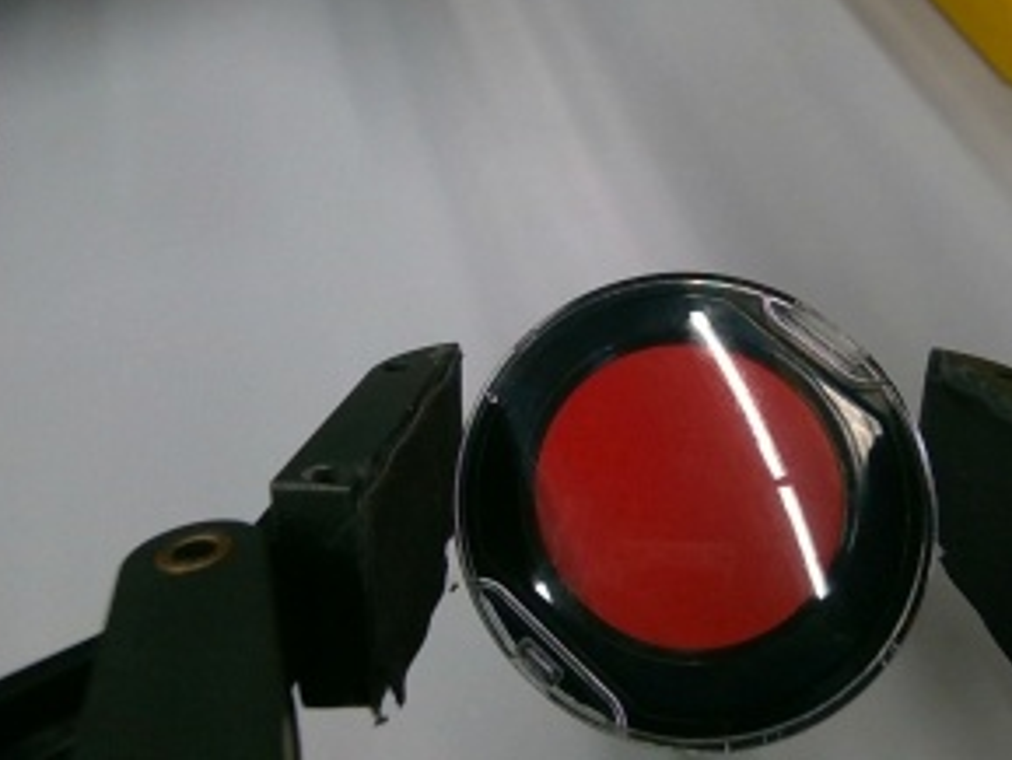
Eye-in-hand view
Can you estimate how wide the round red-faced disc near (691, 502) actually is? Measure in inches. 1.3 in
